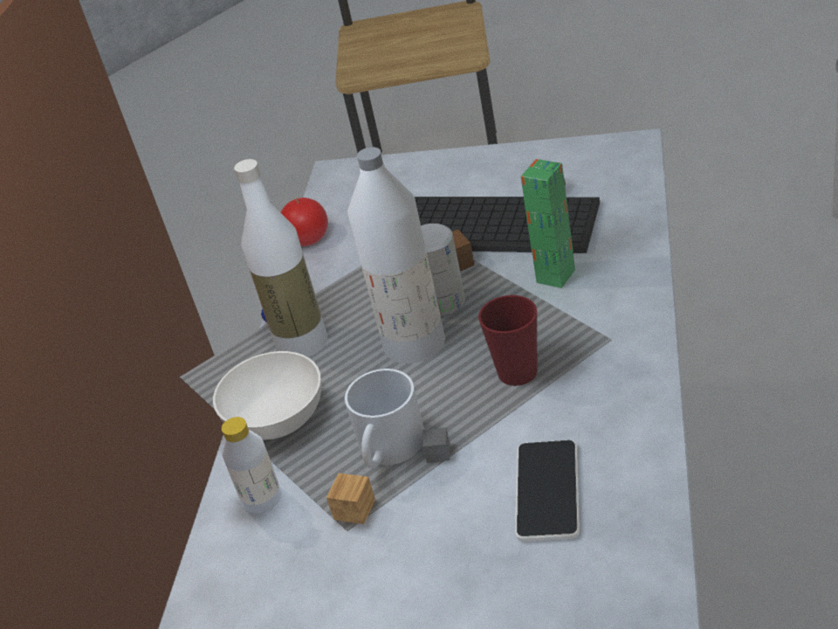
Could you estimate how far the spot at pixel column 443, row 340 is from the camera (m)? A rough figure will do. Digits only.
1.6
Which is farther from the spot the photo was taken from, the bottle at column 250, row 466 or the box at column 548, row 222?
box
Depth check: is the bowl at column 270, row 393 in front of the spot at pixel column 789, row 386 from the camera's point of view? True or false?
true
How far is it from the bowl at column 270, row 393 over to the box at column 548, row 222 (m)? A rough figure will do. Digits only.
0.4
Note to self: check how much farther the spot at pixel column 607, row 51 is from the camera than the mug at column 389, row 429. I need it in m. A rough figure will do. Digits only.
2.7
